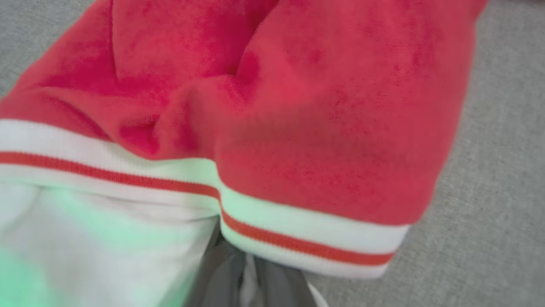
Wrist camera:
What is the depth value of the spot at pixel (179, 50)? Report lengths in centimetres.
approximately 9.6cm
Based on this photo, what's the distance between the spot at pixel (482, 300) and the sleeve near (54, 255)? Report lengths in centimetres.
approximately 13.5cm
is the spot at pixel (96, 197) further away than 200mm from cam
no
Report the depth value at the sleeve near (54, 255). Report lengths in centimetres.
approximately 7.8cm
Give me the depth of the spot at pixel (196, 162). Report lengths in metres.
approximately 0.089m
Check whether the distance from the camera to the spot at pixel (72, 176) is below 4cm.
no
